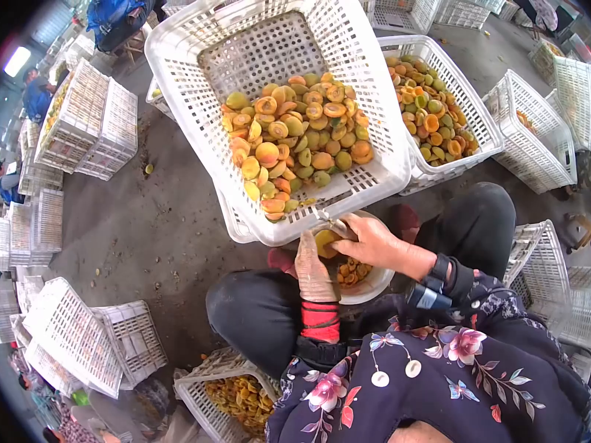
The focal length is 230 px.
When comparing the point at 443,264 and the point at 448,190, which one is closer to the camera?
the point at 443,264

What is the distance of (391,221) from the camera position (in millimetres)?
758

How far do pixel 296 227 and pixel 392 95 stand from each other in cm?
34.1

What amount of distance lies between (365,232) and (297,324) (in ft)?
0.652

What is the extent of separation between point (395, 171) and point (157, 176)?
101.7 centimetres

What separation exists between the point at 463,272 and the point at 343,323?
24.2 cm

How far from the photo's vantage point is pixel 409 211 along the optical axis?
701 millimetres

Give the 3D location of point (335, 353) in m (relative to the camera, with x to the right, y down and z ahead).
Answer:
(0.063, 0.218, 0.323)

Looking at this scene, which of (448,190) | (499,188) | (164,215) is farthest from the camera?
(164,215)

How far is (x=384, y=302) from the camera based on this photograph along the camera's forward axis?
391 millimetres

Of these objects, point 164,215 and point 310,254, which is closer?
point 310,254

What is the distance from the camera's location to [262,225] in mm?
489

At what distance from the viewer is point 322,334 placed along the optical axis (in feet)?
1.095

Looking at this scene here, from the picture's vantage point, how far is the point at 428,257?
29.1 cm

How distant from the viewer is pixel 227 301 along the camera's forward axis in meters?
0.333

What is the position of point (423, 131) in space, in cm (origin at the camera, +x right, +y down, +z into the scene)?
(40.1, -29.1, 59.7)

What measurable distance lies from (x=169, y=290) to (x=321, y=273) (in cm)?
82.1

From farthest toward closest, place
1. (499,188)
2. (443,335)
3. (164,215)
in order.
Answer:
(164,215) > (499,188) > (443,335)

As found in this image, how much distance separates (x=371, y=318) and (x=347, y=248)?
14.9 cm

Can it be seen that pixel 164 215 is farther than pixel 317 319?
Yes

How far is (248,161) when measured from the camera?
489 millimetres

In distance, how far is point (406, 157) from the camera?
0.414 metres

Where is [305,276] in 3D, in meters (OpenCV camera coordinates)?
(0.016, 0.086, 0.353)
